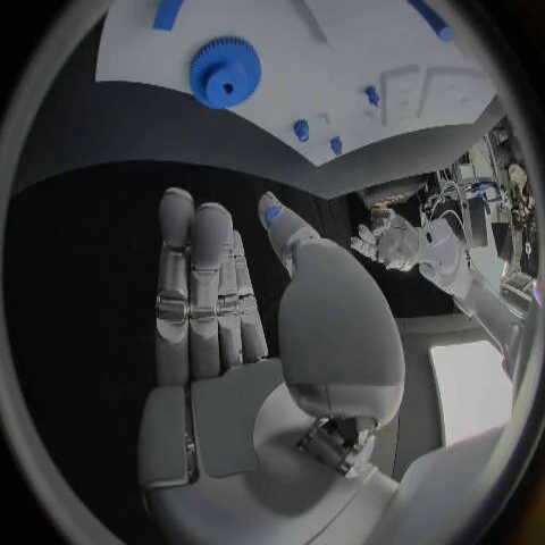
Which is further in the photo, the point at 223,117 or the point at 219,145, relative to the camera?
the point at 219,145

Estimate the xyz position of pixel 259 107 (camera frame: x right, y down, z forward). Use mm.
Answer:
(-10, -151, 137)

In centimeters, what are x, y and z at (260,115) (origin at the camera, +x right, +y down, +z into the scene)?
(-0.9, -15.3, 14.9)

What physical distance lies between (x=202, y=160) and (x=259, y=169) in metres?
0.129

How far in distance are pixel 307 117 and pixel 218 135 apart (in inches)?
4.81

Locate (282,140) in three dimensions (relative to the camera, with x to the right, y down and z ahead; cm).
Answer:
(2.2, -16.8, 20.8)

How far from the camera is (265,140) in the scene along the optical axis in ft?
0.684

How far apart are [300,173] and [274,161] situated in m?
0.113

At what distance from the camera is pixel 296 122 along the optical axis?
6.70 inches

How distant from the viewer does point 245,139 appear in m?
0.195

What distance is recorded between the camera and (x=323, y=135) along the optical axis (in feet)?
0.681

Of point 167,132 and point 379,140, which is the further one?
point 379,140

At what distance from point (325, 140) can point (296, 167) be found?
0.112m

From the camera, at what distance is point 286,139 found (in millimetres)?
208

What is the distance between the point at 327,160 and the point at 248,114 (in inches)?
9.15

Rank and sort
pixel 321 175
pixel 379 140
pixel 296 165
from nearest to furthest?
pixel 379 140 → pixel 296 165 → pixel 321 175

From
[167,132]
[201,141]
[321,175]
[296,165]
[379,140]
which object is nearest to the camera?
[167,132]

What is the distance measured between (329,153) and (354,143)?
0.056 meters

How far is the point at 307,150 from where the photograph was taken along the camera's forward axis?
25.1 centimetres

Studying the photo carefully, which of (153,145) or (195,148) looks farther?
(195,148)

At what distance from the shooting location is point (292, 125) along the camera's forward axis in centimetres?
17.7

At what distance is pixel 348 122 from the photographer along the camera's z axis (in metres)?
0.173

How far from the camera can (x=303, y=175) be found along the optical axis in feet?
1.256
